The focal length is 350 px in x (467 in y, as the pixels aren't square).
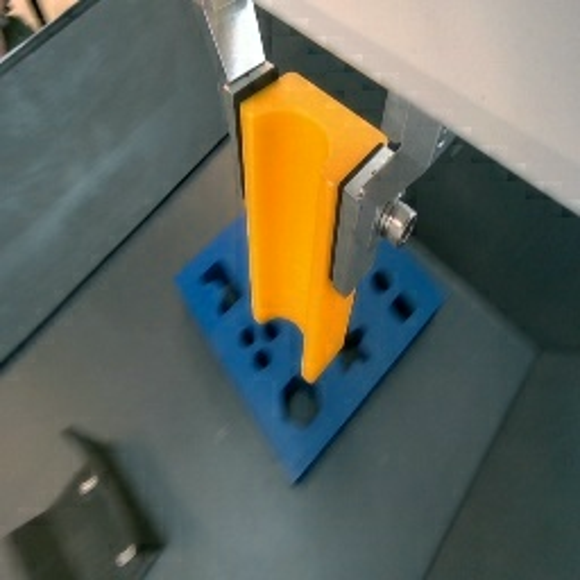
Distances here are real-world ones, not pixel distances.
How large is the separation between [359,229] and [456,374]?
369 mm

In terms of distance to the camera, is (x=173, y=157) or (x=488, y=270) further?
(x=173, y=157)

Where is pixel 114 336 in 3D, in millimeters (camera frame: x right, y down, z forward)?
(-224, 46, 466)

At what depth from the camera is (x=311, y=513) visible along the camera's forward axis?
1.244ft

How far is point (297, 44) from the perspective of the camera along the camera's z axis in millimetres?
483

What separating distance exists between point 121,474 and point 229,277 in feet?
0.686

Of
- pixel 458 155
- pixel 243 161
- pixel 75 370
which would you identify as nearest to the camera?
pixel 243 161

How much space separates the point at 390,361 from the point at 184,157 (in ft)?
1.231

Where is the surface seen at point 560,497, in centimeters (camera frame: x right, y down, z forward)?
(24.9, 14.0, 31.5)

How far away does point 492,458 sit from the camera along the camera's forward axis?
375mm

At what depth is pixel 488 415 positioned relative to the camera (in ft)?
1.312

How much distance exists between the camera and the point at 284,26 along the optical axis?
0.486 metres

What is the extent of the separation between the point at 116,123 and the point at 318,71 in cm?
28.8

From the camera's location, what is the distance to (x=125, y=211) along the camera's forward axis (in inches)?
20.02

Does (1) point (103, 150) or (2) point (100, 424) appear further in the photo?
(1) point (103, 150)

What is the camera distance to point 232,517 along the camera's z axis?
383 millimetres

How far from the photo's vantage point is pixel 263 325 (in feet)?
1.320

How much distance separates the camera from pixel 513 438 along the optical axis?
0.374 metres

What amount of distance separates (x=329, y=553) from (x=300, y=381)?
0.446ft

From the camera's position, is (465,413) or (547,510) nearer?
(547,510)

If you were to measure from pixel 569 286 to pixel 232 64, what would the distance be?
398 millimetres

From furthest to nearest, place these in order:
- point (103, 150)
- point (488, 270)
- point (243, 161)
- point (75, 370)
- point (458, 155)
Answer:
point (103, 150) → point (75, 370) → point (488, 270) → point (458, 155) → point (243, 161)

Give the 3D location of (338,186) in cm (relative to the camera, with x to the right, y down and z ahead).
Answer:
(1.8, -2.4, 11.2)
